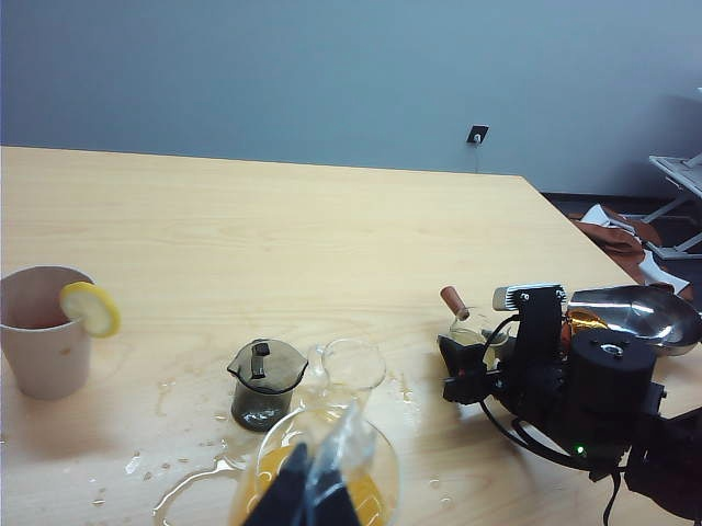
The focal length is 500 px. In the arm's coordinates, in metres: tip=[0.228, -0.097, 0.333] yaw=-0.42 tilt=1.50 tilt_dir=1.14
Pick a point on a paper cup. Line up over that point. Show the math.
Paper cup: at (45, 345)
Spot straight below the gripper: below the picture
Offset right in the picture: about -0.185 m
Offset up in the picture: about 0.214 m
Picture right, in the arm's axes = (cos(yaw), sin(yaw)) = (cos(-0.42), sin(-0.42)) = (0.913, -0.408)
Picture up, in the arm's axes = (-sin(yaw), cos(yaw)) = (0.408, 0.913)
Move = offset right * picture right + offset up * picture up = -0.185 * (0.913, -0.408) + 0.214 * (0.408, 0.913) = (-0.082, 0.271) m
New position = tip + move = (0.228, -0.097) + (-0.082, 0.271) = (0.146, 0.174) m
Length of the move = sqrt((-0.082)^2 + 0.271^2) = 0.283 m
Lined up to begin with (within 0.02 m)? 0.283 >= 0.02, so no
